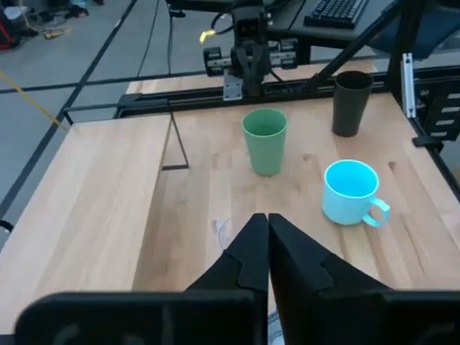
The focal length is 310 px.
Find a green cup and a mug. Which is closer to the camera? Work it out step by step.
Green cup: pixel (265, 121), depth ≈ 62.2 cm
Mug: pixel (350, 177), depth ≈ 55.2 cm
Comparison: 55.2 < 62.2
Closer: mug
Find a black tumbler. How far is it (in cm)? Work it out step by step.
Location: (353, 80)
Edges: (350, 136), (354, 71)
Size in the image = sqrt((354 - 350)^2 + (136 - 71)^2) = 65 px
Physical size ≈ 14.0 cm
Depth = focal length * physical size / size in the image = 310 * 14.0 / 65 = 66.8 cm
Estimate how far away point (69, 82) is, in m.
2.714
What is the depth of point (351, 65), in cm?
91.5
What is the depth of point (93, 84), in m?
2.641
